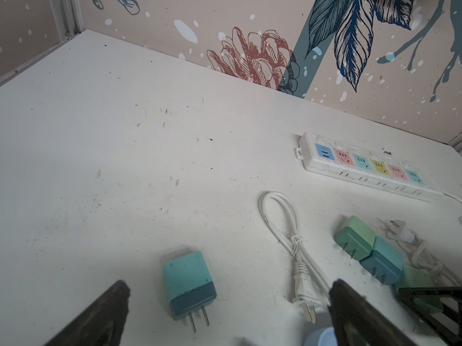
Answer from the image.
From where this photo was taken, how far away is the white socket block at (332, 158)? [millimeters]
384 millimeters

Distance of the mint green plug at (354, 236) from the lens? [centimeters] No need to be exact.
29 centimeters

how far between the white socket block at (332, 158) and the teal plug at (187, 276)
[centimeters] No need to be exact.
32 centimeters

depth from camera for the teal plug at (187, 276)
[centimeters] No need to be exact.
20 centimeters

